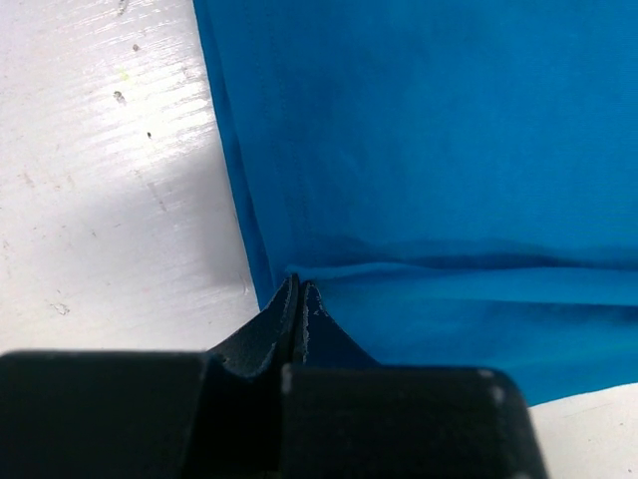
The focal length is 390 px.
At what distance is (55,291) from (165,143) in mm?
76

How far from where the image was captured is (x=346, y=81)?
5.60 inches

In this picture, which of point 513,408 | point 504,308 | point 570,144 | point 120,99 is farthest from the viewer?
point 504,308

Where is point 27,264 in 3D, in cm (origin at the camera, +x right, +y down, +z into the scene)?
(-11.2, 0.9, 14.9)

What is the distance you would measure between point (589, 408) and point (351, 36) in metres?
0.254

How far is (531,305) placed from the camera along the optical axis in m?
0.191

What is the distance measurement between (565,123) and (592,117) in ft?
0.039

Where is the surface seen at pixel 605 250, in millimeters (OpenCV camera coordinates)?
(141, 4, 188)

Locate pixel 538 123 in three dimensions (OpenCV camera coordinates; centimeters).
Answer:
(9.1, -4.9, 15.9)

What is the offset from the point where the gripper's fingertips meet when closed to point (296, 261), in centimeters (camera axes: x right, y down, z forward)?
(-0.3, -0.9, 1.6)

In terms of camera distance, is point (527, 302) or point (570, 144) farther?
point (527, 302)

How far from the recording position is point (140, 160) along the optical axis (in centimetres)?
14.1

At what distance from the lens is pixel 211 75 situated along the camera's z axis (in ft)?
0.440

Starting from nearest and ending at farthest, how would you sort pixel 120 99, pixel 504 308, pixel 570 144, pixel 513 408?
pixel 513 408 < pixel 120 99 < pixel 570 144 < pixel 504 308

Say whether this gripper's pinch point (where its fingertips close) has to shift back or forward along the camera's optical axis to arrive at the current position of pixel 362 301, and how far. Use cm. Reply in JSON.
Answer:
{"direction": "forward", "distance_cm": 2.7}

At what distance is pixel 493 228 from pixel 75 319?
0.603 feet

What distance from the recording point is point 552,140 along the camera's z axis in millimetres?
163

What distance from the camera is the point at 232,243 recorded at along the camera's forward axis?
15.9cm

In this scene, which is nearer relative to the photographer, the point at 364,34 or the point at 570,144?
the point at 364,34

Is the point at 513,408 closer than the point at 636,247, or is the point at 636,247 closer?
the point at 513,408

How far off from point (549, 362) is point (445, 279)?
89mm

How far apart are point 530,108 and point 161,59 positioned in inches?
5.53

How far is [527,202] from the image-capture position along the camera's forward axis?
0.172 meters

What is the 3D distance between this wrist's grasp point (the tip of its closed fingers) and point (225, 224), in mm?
40

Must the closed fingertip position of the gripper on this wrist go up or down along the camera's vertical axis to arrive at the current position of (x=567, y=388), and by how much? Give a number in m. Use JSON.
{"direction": "down", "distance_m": 0.065}

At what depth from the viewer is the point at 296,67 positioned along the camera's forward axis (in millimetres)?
138

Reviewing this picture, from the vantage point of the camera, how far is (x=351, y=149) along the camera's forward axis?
15.2cm
